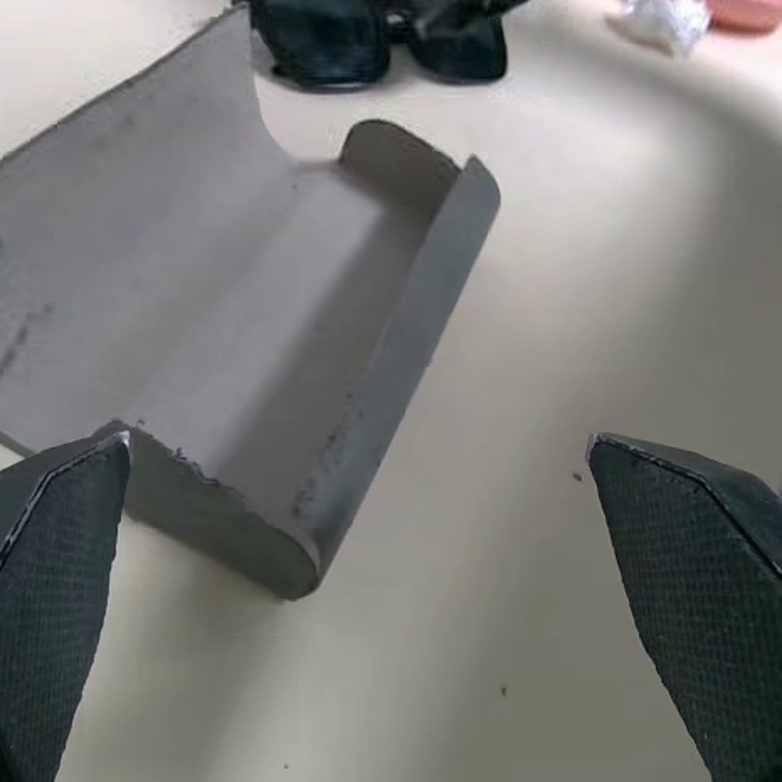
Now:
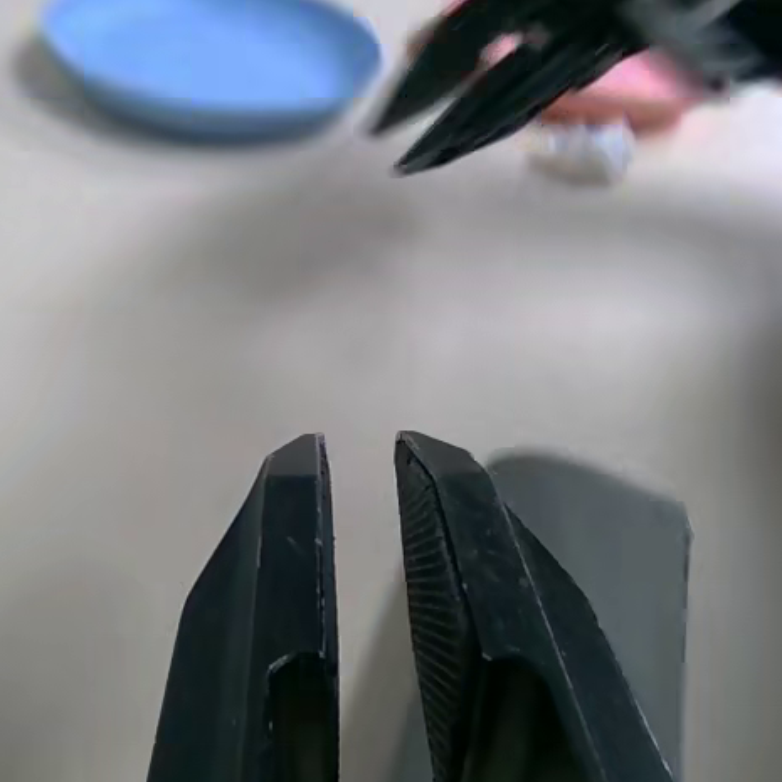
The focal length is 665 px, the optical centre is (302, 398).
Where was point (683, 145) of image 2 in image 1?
[762, 49]
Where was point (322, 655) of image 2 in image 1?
on the gripper
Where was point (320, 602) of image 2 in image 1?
on the gripper
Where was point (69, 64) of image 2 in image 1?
out of view
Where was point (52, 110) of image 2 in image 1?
out of view
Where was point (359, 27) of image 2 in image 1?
out of view
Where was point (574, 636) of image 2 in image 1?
on the gripper
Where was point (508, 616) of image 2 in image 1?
on the gripper
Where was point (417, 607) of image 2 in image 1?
on the gripper
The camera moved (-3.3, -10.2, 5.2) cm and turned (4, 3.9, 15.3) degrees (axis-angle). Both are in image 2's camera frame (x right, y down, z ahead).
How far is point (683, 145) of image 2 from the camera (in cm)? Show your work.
Same point in image 1: (762, 49)
Lens distortion: too large to triangulate
Depth ≈ 38.9 cm
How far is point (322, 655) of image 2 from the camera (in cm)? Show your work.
Same point in image 1: it moves with the camera, so can't triangulate
Depth ≈ 5.8 cm
